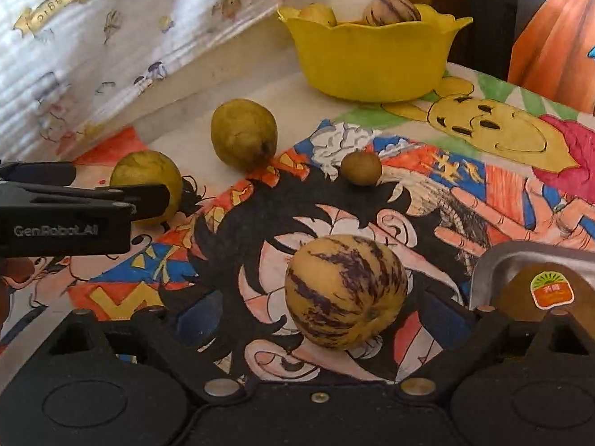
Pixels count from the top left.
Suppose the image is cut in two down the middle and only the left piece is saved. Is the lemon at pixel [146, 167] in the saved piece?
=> yes
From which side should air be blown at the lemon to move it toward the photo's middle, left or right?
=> left
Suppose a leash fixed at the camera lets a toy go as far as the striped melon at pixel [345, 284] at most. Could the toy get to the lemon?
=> no
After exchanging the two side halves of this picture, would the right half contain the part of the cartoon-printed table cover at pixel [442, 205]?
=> no
